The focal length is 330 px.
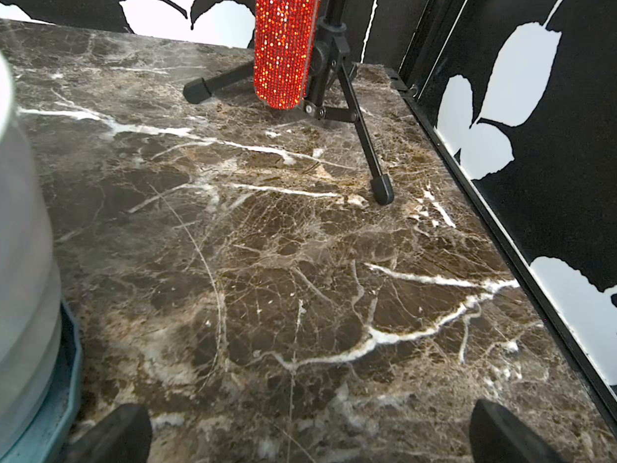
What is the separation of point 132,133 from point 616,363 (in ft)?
1.34

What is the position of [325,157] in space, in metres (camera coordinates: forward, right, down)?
(0.283, 0.015, -0.059)

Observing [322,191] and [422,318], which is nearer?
[422,318]

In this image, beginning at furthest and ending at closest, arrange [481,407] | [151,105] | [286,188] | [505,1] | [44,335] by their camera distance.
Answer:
1. [505,1]
2. [151,105]
3. [286,188]
4. [44,335]
5. [481,407]

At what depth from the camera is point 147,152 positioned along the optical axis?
239 millimetres

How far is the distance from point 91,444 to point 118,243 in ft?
0.46

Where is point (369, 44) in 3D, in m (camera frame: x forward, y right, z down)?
(0.431, 0.079, -0.228)

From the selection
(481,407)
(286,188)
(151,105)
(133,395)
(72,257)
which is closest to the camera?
(481,407)

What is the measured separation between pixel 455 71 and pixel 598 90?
0.17 meters

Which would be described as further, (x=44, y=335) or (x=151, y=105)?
(x=151, y=105)

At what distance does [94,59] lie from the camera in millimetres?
291

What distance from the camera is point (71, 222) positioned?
0.19m

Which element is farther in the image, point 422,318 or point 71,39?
point 71,39

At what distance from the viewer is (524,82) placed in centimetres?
32.6

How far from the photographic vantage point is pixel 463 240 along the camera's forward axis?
0.26 metres

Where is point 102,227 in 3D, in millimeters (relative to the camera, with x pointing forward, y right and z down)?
(195, -122, -2)

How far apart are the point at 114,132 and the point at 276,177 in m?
0.12

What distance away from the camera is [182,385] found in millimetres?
157

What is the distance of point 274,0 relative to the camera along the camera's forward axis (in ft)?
0.60

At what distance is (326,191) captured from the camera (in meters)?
0.26

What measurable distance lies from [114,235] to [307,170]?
14.3cm

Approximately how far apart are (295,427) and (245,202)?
0.441 feet

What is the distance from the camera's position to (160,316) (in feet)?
0.57
